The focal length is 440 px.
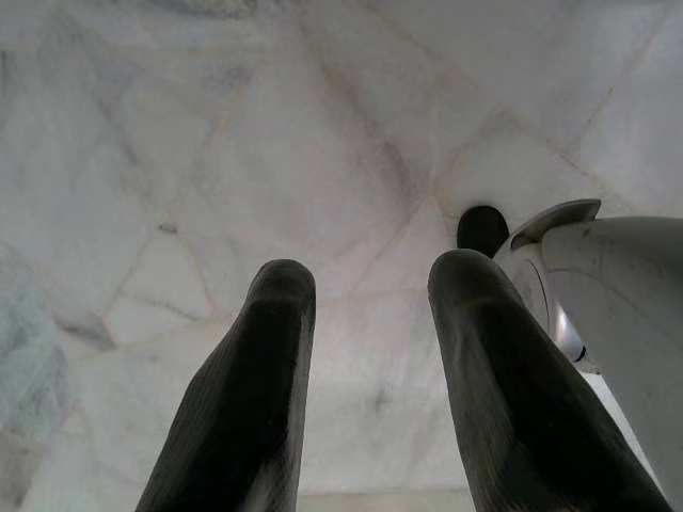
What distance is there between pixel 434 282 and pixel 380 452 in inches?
25.87

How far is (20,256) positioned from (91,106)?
0.943 feet

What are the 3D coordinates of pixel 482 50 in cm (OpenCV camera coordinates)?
(18.5, -27.5, 58.2)

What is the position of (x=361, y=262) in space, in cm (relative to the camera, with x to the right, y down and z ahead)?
(2.3, 1.2, 63.8)

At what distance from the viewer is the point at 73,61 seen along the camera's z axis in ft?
2.197

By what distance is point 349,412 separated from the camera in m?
0.678

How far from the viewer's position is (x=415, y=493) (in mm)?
681

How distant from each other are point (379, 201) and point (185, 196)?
29.9 centimetres

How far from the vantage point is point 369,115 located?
1.999ft

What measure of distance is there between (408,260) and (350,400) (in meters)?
0.238

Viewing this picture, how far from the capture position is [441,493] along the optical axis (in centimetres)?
67.6

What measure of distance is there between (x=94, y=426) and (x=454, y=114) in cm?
78.3

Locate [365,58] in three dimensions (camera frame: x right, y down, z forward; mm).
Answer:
(28, -273, 602)

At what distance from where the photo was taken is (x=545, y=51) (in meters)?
0.573

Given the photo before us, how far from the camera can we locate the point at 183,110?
65.0cm

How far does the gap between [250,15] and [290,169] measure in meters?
0.224

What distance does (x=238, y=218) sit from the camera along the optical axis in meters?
0.660

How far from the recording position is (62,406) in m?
0.759
